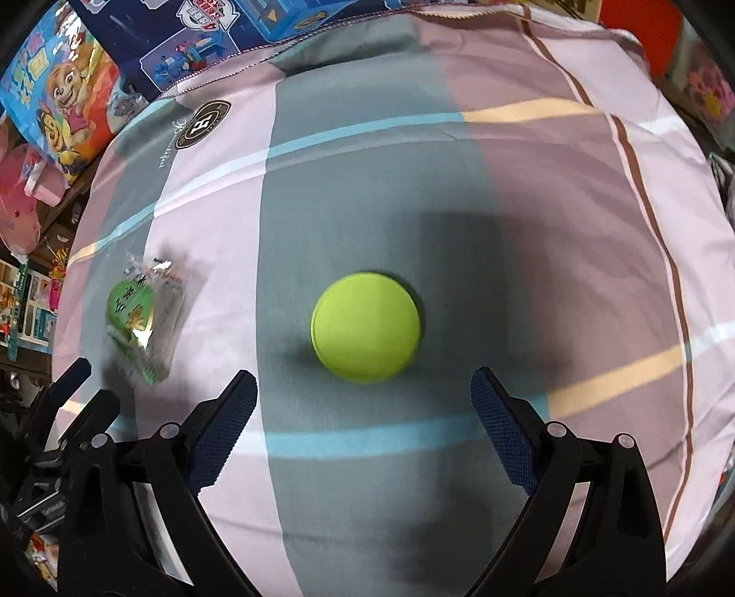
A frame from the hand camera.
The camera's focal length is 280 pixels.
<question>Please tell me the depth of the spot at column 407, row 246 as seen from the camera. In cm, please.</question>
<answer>15.5 centimeters or so.</answer>
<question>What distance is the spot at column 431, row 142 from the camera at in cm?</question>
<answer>Close to 17.2 centimeters.</answer>
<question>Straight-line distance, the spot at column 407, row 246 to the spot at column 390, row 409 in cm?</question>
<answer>I get 8.7 centimeters.</answer>
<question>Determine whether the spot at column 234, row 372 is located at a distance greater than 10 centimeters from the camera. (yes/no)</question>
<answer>yes</answer>
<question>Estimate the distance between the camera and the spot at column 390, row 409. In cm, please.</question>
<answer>About 13.3 centimeters.</answer>
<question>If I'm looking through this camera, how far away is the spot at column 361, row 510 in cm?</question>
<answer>Around 11.9 centimeters.</answer>
